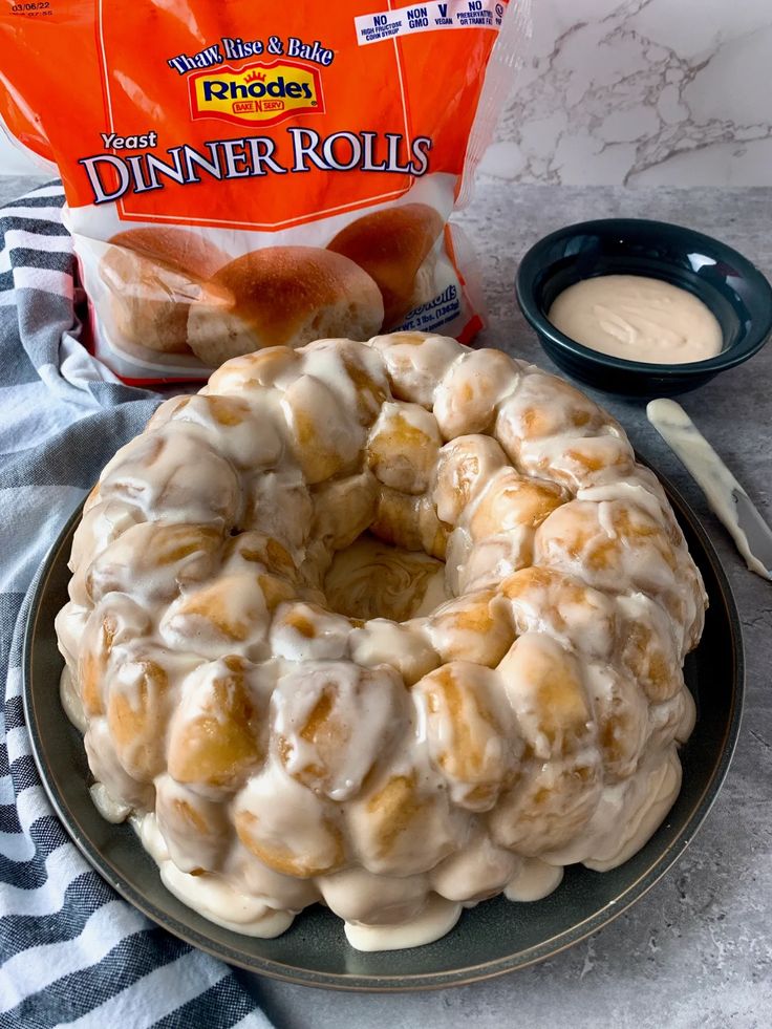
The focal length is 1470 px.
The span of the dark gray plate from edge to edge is 25 cm.
